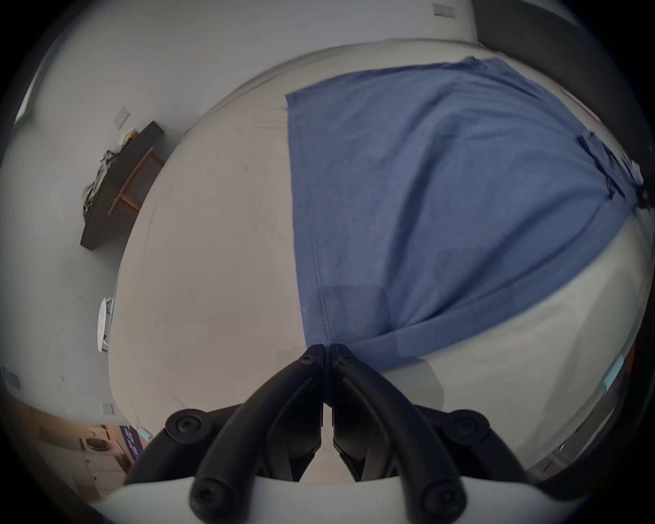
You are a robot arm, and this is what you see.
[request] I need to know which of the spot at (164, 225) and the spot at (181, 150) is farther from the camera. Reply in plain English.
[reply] I think the spot at (181, 150).
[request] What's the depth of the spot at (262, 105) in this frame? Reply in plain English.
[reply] Somewhere near 15.1 inches.
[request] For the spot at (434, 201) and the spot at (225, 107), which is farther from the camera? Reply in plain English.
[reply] The spot at (225, 107) is further away.
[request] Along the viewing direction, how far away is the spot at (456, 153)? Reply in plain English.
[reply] 5.6 inches or so.
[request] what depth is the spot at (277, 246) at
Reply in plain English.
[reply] Approximately 6.7 inches.
